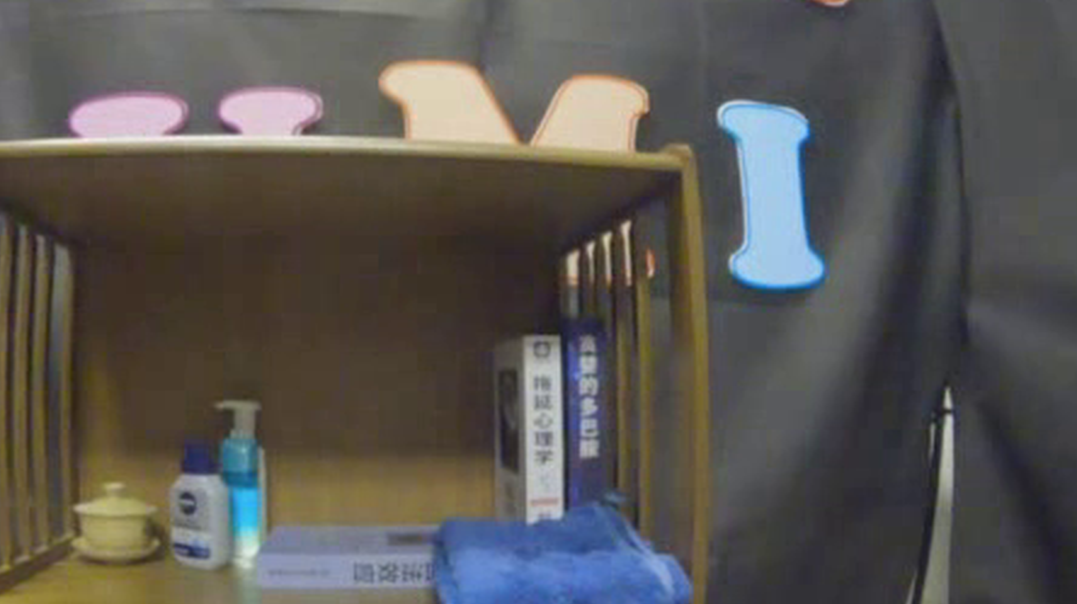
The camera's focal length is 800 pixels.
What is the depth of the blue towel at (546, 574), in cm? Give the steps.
True size ~ 16.8 cm
Opposite edges: (438, 586), (674, 562)
Size in the image = sqrt((674 - 438)**2 + (586 - 562)**2) = 237 px
Depth = focal length * true size / size in the image = 800 * 16.8 / 237 = 56.7 cm
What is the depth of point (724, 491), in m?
1.047
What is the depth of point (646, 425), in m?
0.635
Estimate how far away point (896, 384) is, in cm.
114.3
